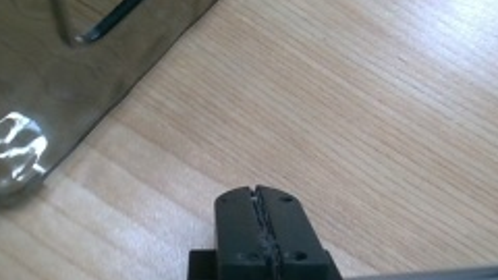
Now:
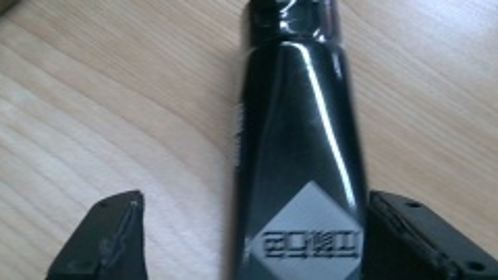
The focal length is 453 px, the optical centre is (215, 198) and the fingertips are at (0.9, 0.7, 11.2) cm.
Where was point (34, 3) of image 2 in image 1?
[148, 93]
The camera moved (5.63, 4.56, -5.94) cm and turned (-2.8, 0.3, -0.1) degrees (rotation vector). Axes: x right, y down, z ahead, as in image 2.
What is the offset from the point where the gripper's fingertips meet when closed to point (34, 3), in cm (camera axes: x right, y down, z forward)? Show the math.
Match in image 1: (148, 93)
Lens distortion: small
Without the rotation = (148, 93) rotated by (2.8, -0.3, 0.1) degrees = (145, 69)
Parallax in x = 145 - 34 = 111 px
Pixels from centre = 145 - 215 = -70 px
Depth = (focal length * move right - pixels from centre * move ahead) / parallax = (453 * 5.63 - (-70) * (-5.94)) / 111 = (2550.39 - 415.8) / 111 = 2134.59 / 111 = 19.2 cm
Right of the camera = (x - centre x) * depth / focal length = (34 - 215) * 19.2 / 453 = -7.7 cm
Down from the camera = (y - centre y) * depth / focal length = (3 - 198) * 19.2 / 453 = -8.3 cm
Offset = (right, down, depth) - fingertips = (-7.7, -8.3, 19.2) - (0.9, 0.7, 11.2) = (-8.6, -9.0, 8.0) cm
If I closed now, would that point be between the fingertips? no
